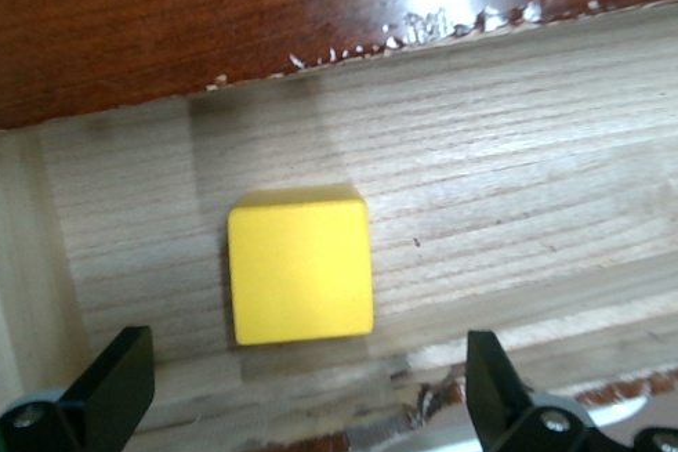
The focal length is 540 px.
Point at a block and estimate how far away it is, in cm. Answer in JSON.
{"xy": [298, 268], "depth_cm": 19.1}
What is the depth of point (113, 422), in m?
0.124
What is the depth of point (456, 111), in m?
0.242
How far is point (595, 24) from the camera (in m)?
0.245
